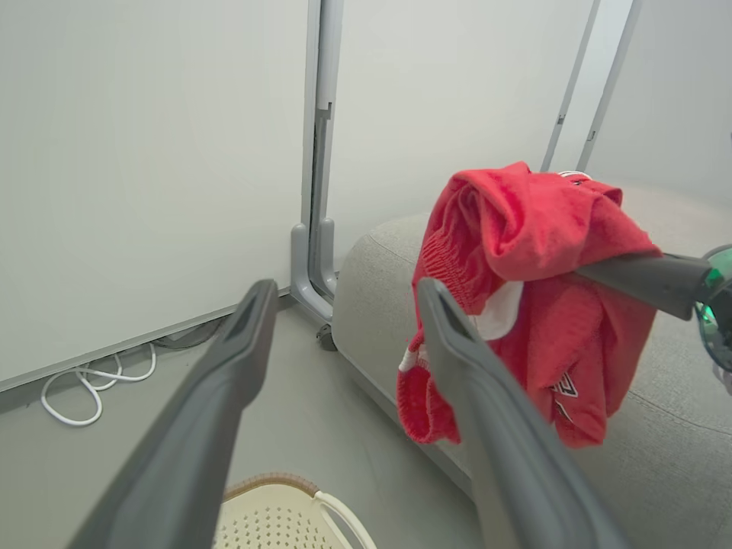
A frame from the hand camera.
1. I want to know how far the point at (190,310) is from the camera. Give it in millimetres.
767 millimetres.
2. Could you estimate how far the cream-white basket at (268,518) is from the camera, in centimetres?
44.4 centimetres.
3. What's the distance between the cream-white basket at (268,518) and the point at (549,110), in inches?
59.3 inches.
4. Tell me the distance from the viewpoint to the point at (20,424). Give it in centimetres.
60.7 centimetres.
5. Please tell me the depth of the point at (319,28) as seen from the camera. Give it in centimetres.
68.4 centimetres.
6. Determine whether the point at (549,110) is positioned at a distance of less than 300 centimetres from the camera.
Yes.
